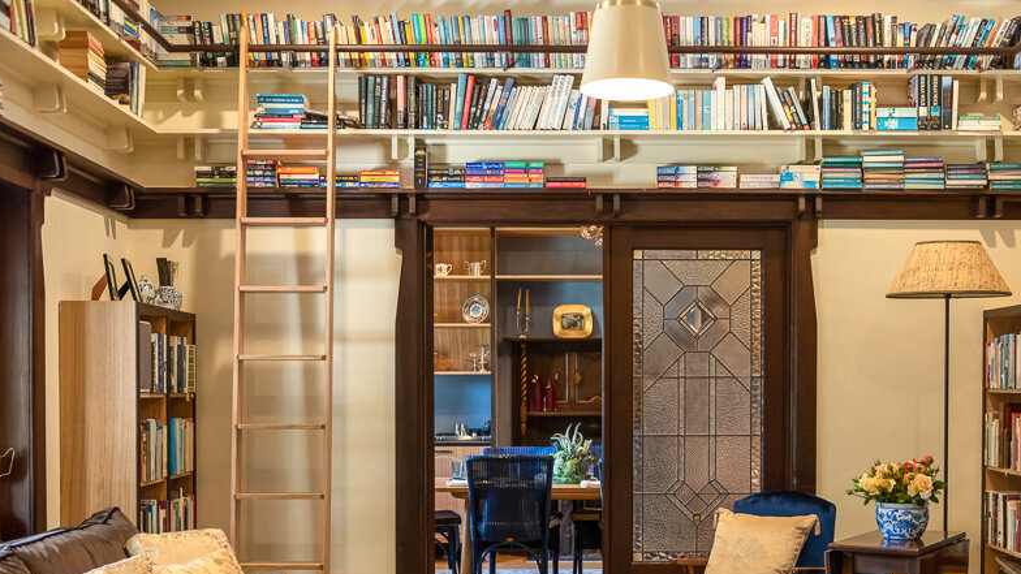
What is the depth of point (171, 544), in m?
3.828
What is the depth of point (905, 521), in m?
4.418
